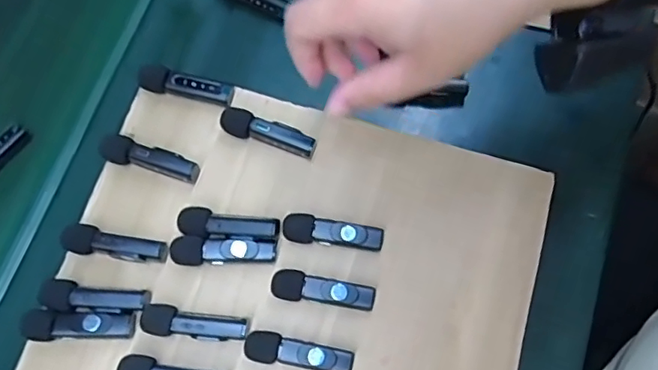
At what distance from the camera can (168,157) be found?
14.95 inches

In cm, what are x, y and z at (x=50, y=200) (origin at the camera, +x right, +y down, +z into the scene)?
(-22.1, 1.3, 46.0)

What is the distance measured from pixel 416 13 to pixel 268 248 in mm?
174

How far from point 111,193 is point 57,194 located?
107mm

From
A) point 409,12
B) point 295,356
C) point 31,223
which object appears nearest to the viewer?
point 409,12

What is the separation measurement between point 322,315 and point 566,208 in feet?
0.653

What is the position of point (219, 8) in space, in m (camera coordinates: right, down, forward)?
(-0.091, -0.147, 0.483)

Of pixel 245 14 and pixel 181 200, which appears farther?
pixel 245 14

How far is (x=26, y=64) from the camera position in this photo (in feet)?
1.691

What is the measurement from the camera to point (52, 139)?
472mm

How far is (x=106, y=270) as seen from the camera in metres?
0.370

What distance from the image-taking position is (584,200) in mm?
419

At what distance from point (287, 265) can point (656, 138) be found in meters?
0.579

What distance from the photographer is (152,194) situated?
15.12 inches

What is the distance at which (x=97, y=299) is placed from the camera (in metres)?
0.353

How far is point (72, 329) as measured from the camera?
0.346 meters

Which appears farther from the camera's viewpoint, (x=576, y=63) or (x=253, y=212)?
(x=253, y=212)

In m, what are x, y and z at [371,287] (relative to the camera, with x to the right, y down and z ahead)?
(0.027, 0.065, 0.358)

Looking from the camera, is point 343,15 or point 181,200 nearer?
point 343,15

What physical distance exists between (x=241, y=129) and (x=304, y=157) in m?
0.047

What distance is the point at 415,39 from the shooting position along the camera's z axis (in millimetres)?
278

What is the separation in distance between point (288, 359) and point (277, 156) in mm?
135

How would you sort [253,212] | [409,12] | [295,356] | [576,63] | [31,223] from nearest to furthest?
[409,12] < [576,63] < [295,356] < [253,212] < [31,223]
